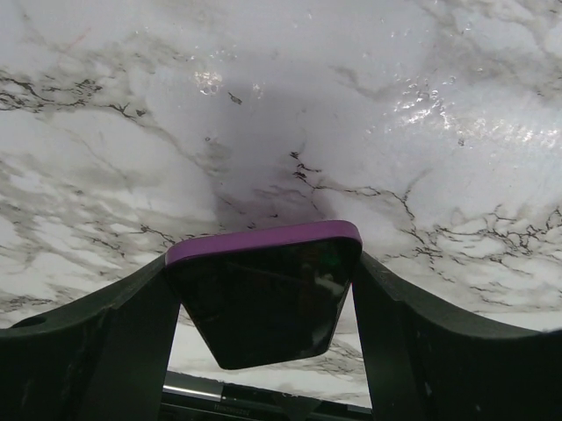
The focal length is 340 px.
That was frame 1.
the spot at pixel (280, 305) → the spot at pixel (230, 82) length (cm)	9.5
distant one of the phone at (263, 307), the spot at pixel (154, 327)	phone at (263, 307)
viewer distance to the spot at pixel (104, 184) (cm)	16.7
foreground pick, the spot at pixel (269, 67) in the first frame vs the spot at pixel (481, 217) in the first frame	spot at pixel (269, 67) in the first frame
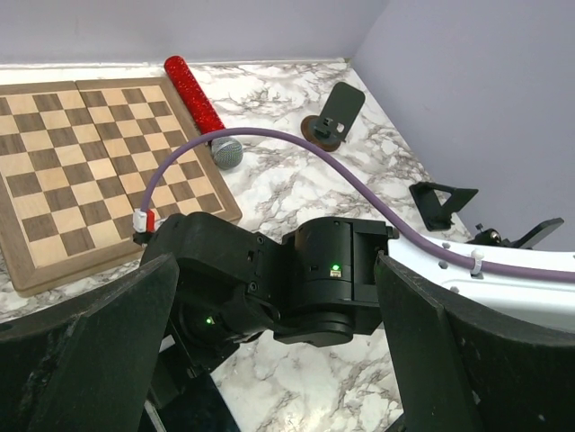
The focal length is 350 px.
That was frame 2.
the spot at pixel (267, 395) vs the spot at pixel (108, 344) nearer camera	spot at pixel (108, 344)
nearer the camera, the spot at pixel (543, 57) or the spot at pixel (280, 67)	spot at pixel (543, 57)
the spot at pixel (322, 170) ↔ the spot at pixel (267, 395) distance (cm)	41.4
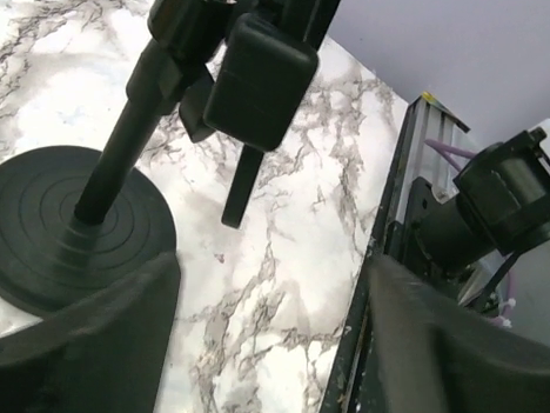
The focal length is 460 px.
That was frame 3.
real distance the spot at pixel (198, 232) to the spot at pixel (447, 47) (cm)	47.7
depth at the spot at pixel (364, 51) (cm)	65.9
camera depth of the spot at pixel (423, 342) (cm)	9.0
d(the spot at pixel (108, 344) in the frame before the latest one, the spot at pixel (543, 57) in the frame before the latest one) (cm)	82.8
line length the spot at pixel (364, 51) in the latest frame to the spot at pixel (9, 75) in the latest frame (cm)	48.2
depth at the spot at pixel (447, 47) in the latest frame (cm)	62.1
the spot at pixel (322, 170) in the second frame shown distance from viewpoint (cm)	69.2
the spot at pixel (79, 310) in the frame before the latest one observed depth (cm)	8.7
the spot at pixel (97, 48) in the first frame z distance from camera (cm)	12.7
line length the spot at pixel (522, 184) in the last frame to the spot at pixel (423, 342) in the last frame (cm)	31.5
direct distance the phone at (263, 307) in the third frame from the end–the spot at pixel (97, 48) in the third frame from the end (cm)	12.2
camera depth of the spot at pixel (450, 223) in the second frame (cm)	76.7
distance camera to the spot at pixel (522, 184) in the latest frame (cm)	35.4
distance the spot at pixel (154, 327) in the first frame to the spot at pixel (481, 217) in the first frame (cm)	14.4
